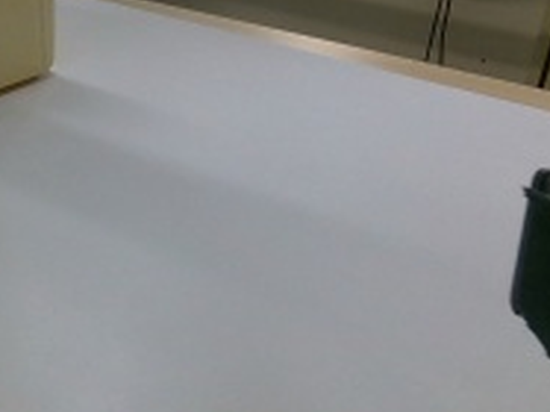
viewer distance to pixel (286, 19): 1648 millimeters
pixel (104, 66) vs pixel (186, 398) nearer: Pixel (186, 398)
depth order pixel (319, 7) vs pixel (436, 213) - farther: Pixel (319, 7)
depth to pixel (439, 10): 1454 millimeters
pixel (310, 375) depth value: 213 millimeters
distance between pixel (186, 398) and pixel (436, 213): 155 millimeters
